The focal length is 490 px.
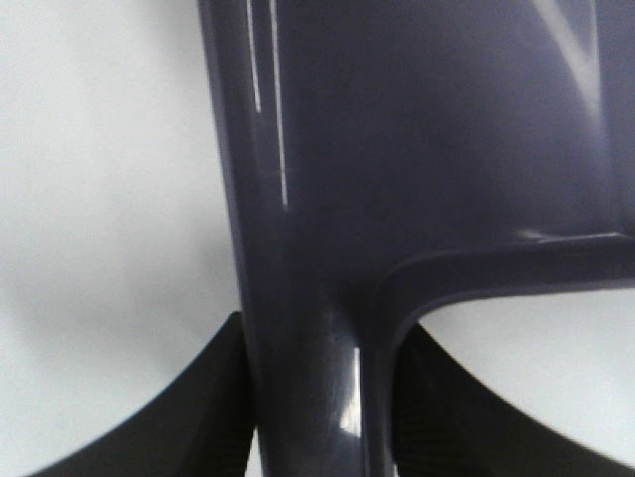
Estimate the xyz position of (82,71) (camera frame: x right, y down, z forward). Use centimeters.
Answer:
(-5.9, -3.7, 12.4)

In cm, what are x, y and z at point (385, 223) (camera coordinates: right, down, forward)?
(1.8, 0.2, 12.6)

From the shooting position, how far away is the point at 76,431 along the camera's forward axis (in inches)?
6.09

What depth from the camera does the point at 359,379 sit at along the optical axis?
0.14 m

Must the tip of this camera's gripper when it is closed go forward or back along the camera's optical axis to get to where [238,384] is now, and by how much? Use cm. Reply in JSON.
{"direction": "back", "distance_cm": 2.7}

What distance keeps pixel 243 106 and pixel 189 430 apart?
0.07 metres

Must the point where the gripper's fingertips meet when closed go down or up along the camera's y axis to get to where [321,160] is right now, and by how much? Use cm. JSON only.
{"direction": "up", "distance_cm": 4.6}

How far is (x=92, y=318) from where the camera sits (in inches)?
5.66

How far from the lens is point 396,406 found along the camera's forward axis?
0.335ft

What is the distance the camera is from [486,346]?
0.469ft

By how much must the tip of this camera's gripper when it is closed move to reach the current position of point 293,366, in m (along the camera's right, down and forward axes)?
(-0.006, 0.008, 0.010)

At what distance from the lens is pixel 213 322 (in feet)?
0.47

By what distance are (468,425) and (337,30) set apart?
0.283ft

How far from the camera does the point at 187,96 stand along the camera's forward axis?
0.13 meters

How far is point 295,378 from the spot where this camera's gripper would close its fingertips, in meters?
0.02

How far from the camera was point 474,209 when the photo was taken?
0.13 m

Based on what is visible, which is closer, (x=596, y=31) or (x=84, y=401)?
(x=596, y=31)

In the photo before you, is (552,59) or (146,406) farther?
(552,59)

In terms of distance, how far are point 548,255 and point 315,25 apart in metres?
0.08

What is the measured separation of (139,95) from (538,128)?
100 mm

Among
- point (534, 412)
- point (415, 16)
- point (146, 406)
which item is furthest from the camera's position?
point (534, 412)

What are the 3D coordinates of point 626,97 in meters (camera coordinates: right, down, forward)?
(0.075, -0.029, 0.119)

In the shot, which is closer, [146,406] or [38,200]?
[146,406]

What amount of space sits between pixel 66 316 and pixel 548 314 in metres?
0.14

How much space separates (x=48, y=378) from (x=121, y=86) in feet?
0.30

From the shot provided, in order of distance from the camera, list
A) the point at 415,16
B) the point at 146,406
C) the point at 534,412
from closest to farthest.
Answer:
1. the point at 146,406
2. the point at 415,16
3. the point at 534,412

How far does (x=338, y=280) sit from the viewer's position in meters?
0.13
